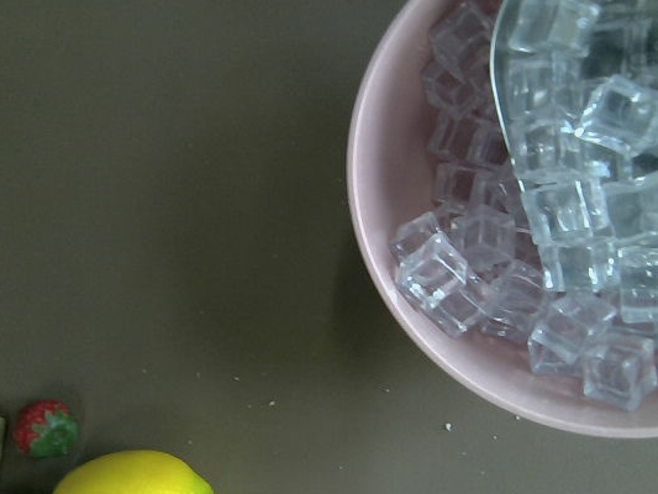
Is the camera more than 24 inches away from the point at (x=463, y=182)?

no

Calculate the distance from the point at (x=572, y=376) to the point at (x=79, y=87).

around 12.4 inches

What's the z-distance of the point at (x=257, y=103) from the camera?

around 13.1 inches

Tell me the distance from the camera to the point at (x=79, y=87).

around 13.6 inches

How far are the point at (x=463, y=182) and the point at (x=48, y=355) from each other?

around 10.4 inches

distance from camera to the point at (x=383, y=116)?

around 9.9 inches

